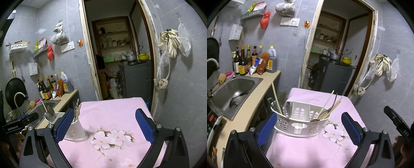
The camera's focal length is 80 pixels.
Query: Out of the open doorway at pixel (x=336, y=51) and the beige counter at pixel (x=249, y=110), which one is the farther away?
Result: The open doorway.
Query: Which one is closer up, the white slotted utensil caddy at pixel (x=301, y=122) or the dark ladle at pixel (x=244, y=93)?
Result: The white slotted utensil caddy.
Query: Please tell me the depth of the pink flowered cloth at pixel (x=310, y=152) as seen from the camera.
Result: 22.2 centimeters.
Query: Say the depth of the spot at (x=324, y=90).
Result: 136.1 centimeters.
